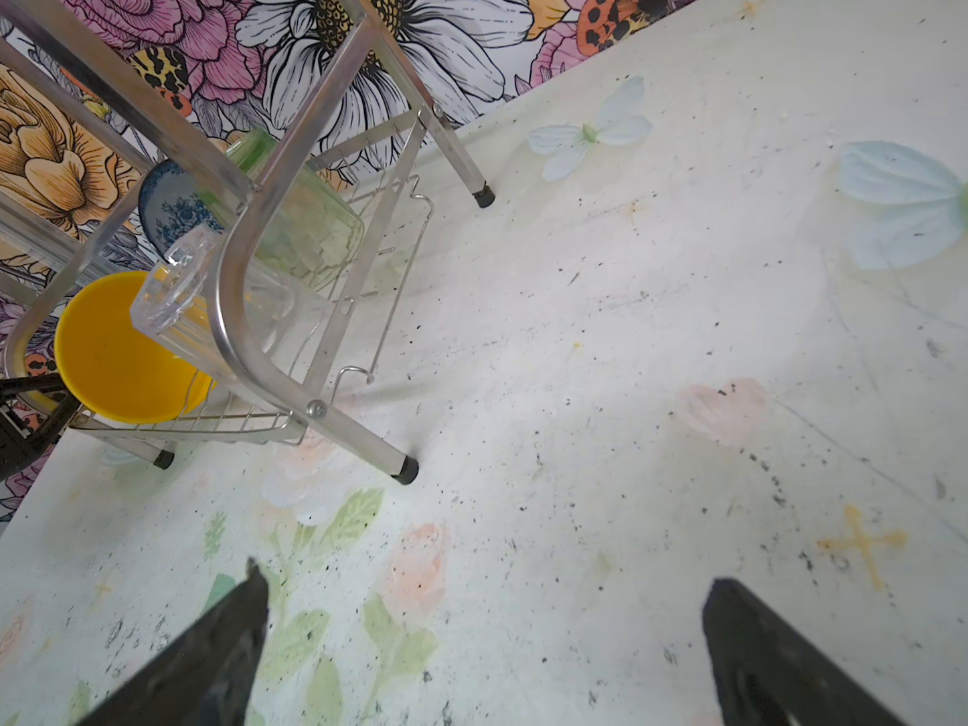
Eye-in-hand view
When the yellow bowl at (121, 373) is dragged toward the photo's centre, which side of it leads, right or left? right
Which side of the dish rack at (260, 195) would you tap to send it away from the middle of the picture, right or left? right
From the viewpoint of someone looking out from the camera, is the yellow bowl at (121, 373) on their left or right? left
